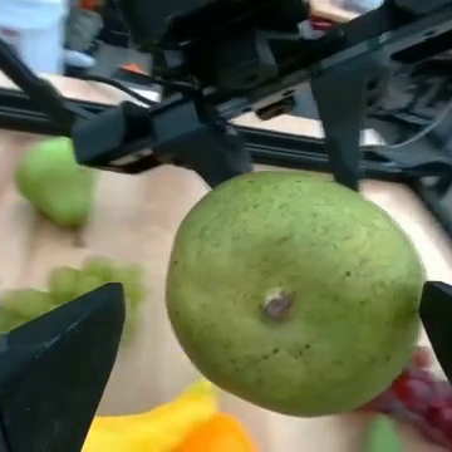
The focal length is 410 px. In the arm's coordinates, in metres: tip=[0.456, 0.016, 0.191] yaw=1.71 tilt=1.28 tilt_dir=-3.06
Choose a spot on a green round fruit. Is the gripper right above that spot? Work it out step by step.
Green round fruit: pixel (296, 274)
Spot straight below the gripper: (267, 308)
Offset right in the image: about 0.006 m
Offset up in the image: about 0.004 m
Image right, in the arm's axes = (cos(yaw), sin(yaw)) = (cos(1.71), sin(1.71)) = (-0.139, 0.990)
Image up, in the arm's axes = (-sin(yaw), cos(yaw)) = (-0.990, -0.139)
Move = offset right * image right + offset up * image up = 0.006 * (-0.139, 0.990) + 0.004 * (-0.990, -0.139) = (-0.005, 0.005) m
New position = tip + move = (0.456, 0.016) + (-0.005, 0.005) = (0.451, 0.021) m
Length of the move = sqrt((-0.005)^2 + 0.005^2) = 0.007 m
Lined up (within 0.02 m)? 0.007 < 0.02, so yes
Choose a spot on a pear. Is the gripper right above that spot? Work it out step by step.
Pear: pixel (53, 181)
Spot straight below the gripper: (267, 308)
Offset right in the image: about -0.149 m
Offset up in the image: about 0.239 m
Image right, in the arm's axes = (cos(yaw), sin(yaw)) = (cos(1.71), sin(1.71)) = (-0.139, 0.990)
Image up, in the arm's axes = (-sin(yaw), cos(yaw)) = (-0.990, -0.139)
Move = offset right * image right + offset up * image up = -0.149 * (-0.139, 0.990) + 0.239 * (-0.990, -0.139) = (-0.216, -0.181) m
New position = tip + move = (0.456, 0.016) + (-0.216, -0.181) = (0.240, -0.165) m
Length of the move = sqrt((-0.216)^2 + (-0.181)^2) = 0.282 m
Lined up (within 0.02 m)? 0.282 >= 0.02, so no
